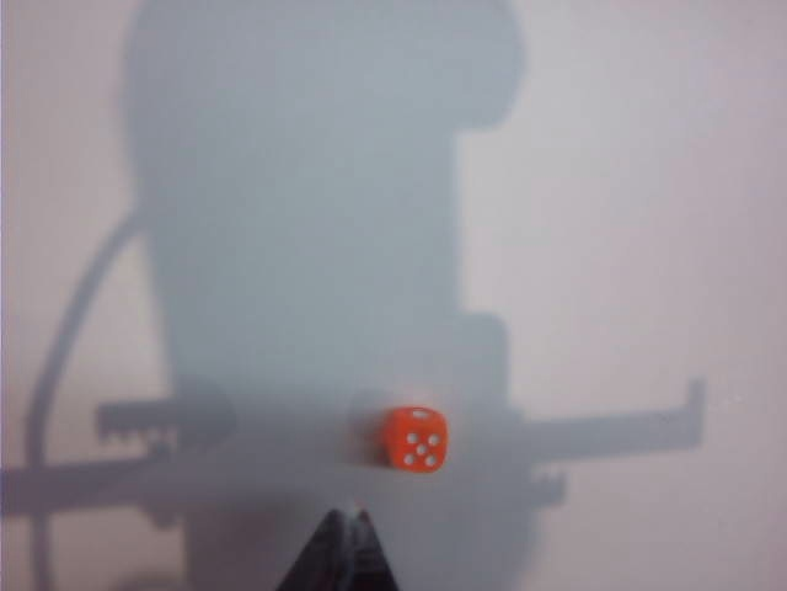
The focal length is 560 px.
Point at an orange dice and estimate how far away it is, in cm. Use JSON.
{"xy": [416, 430], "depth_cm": 12.9}
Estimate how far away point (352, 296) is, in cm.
13.2
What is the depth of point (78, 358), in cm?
12.4
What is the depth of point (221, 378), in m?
0.13
